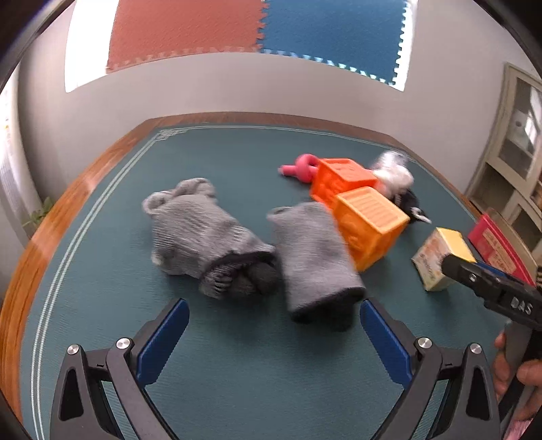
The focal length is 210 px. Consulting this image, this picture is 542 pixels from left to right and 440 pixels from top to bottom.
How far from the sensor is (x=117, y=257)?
0.536 ft

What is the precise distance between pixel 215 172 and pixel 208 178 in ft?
0.060

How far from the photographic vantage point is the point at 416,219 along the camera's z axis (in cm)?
19.5

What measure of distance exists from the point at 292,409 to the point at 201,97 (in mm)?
775

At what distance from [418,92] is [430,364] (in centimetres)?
101.1

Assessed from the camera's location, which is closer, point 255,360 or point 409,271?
point 255,360

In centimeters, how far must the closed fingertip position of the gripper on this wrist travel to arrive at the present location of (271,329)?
3.4

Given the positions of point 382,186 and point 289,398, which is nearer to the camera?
point 289,398

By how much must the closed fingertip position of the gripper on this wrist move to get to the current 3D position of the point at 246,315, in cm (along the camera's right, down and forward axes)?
(-1.9, 2.4, 1.4)

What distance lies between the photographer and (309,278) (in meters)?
0.124

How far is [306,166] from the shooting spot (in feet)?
0.866

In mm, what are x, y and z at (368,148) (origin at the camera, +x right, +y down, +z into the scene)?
(244, -218, 461)

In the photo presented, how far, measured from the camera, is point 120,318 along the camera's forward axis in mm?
123

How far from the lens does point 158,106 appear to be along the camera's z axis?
0.545 metres

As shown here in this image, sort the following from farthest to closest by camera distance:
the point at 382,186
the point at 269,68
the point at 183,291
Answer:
the point at 269,68 > the point at 382,186 > the point at 183,291

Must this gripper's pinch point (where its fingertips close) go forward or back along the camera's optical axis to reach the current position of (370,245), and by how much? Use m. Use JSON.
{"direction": "forward", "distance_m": 0.021}

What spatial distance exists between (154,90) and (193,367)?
2.558 ft

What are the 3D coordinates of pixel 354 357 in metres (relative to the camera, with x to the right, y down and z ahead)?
(0.060, 0.090, 0.125)

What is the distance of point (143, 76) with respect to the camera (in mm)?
453

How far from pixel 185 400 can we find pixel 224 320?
0.067 meters

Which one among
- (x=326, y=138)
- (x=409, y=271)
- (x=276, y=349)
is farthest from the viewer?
(x=326, y=138)

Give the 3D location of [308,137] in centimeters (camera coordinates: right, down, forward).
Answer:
(8.2, -22.1, 43.9)

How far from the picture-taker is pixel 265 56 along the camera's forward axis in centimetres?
49.5

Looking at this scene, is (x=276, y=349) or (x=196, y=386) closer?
(x=196, y=386)

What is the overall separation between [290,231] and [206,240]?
0.057m

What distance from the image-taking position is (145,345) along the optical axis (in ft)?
0.208

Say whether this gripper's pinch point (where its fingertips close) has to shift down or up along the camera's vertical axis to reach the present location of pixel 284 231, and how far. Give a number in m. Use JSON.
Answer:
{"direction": "up", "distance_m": 0.037}
